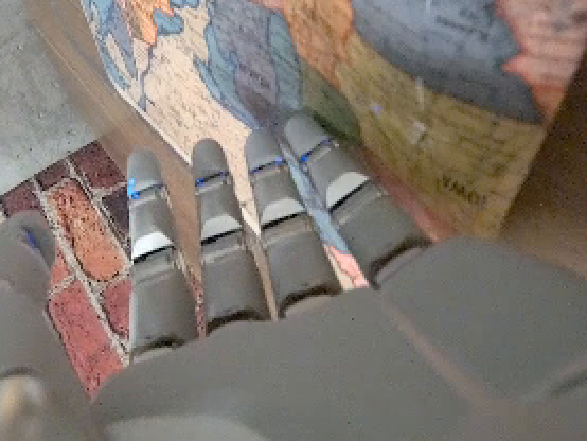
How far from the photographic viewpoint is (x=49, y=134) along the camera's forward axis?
2.496 ft

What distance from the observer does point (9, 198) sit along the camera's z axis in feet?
2.241

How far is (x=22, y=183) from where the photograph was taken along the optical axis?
70.1cm

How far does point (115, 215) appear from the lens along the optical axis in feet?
2.151

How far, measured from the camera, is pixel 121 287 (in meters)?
0.592

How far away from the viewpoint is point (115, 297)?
0.583 metres
